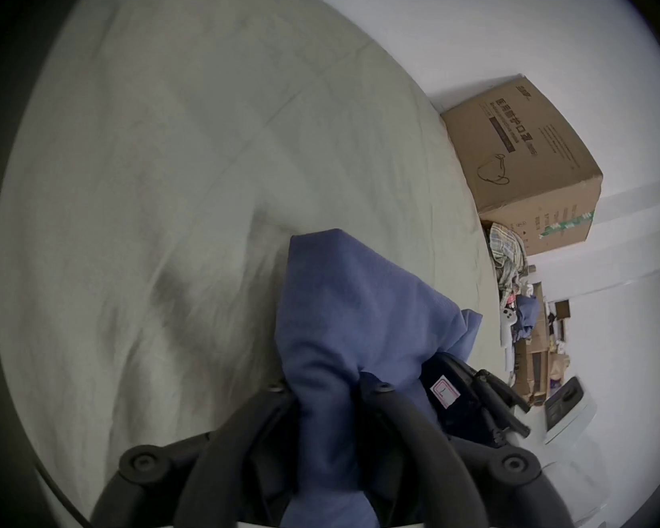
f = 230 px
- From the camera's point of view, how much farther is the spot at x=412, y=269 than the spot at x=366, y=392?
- ~14.6 cm
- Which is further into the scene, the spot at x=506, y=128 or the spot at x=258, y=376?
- the spot at x=506, y=128
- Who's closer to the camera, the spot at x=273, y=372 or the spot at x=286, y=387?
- the spot at x=286, y=387
